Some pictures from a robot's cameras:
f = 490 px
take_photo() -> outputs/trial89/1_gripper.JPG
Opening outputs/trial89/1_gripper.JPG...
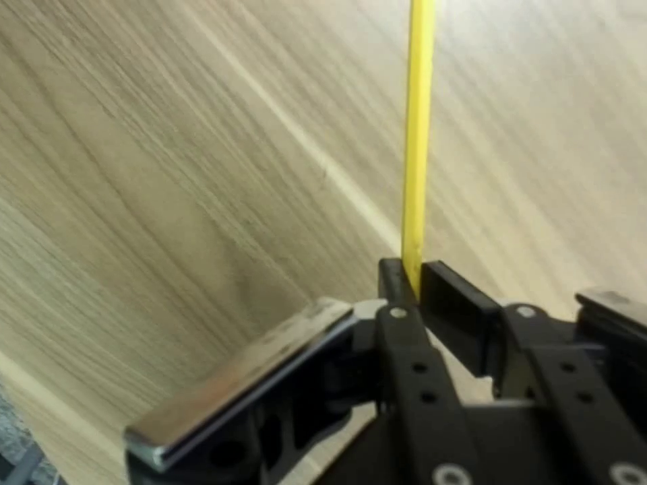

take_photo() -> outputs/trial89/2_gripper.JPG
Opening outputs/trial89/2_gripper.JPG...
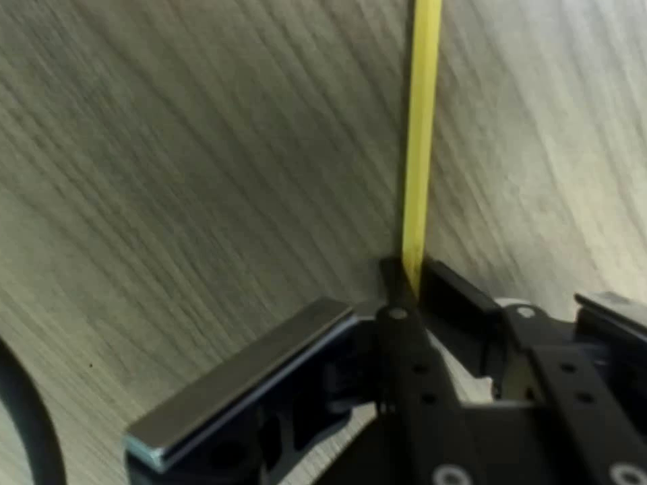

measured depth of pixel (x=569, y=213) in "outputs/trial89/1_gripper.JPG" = 30.1 cm.
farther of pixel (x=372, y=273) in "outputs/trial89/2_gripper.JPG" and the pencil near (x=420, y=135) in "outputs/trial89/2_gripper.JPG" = Pixel (x=372, y=273) in "outputs/trial89/2_gripper.JPG".
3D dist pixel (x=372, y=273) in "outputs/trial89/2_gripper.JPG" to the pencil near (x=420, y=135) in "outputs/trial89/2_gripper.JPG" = 5.3 cm.
